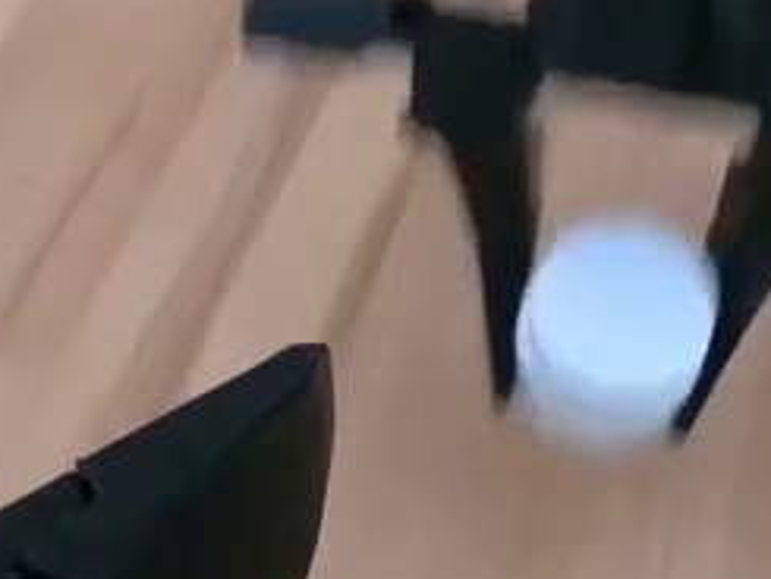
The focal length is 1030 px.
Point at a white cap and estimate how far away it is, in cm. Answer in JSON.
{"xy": [615, 325], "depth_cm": 19.8}
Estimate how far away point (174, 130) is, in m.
0.400
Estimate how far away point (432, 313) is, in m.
0.363
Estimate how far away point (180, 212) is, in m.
0.382
